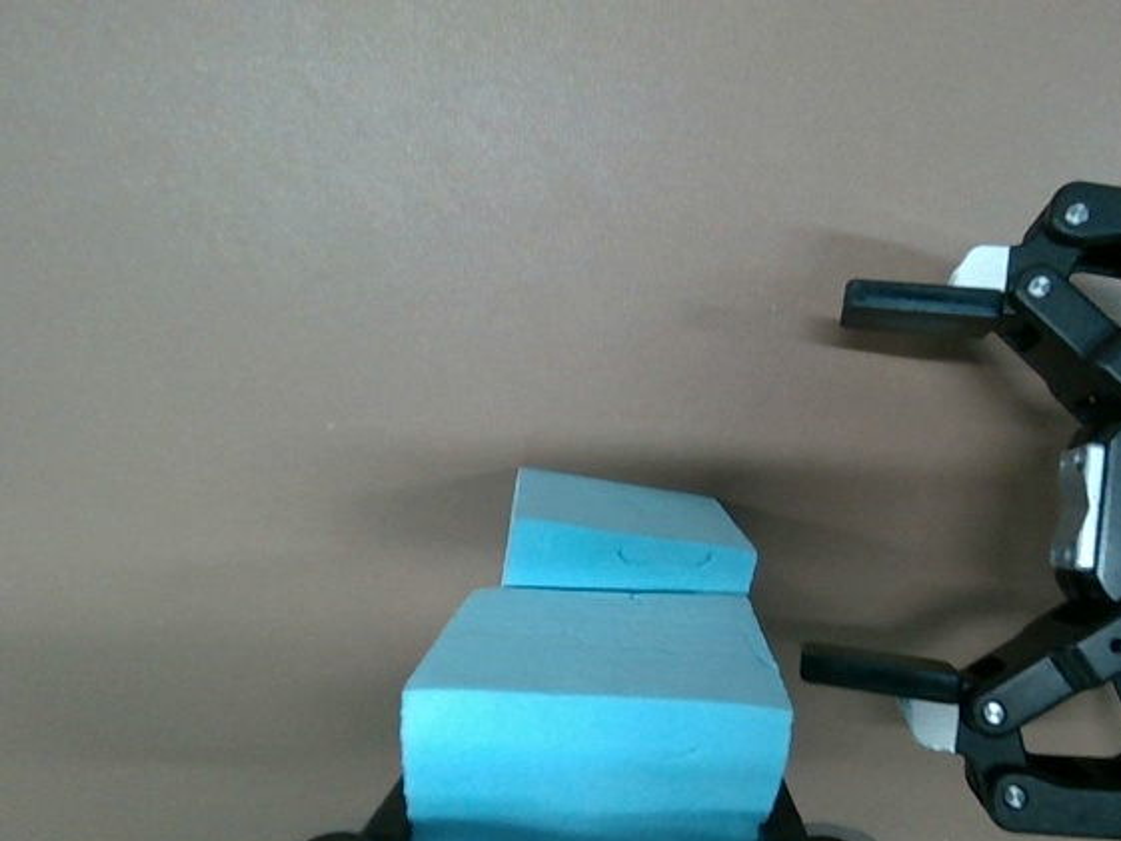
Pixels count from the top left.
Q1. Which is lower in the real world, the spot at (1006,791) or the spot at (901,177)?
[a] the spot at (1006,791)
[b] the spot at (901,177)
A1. b

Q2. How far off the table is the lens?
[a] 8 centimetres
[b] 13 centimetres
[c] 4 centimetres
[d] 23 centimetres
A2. d

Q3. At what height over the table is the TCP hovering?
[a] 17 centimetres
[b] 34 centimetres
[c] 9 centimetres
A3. c

